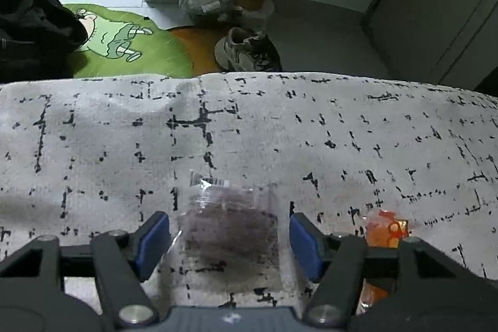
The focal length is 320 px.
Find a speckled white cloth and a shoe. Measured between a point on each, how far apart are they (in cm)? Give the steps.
Speckled white cloth: pixel (61, 157), depth ≈ 15.7 cm
Shoe: pixel (248, 53), depth ≈ 80.3 cm
Gap in the image plane ≈ 27.0 cm
Depth gap = 80.3 - 15.7 = 64.6 cm
Distance = sqrt(gap in the image plane^2 + depth gap^2) = sqrt(27.0^2 + 64.6^2) = 70.0 cm
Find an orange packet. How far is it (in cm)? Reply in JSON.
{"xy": [386, 229], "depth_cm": 15.5}
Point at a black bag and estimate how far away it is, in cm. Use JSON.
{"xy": [14, 36], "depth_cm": 61.1}
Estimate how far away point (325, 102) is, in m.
0.222
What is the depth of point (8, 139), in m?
0.154
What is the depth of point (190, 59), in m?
0.884
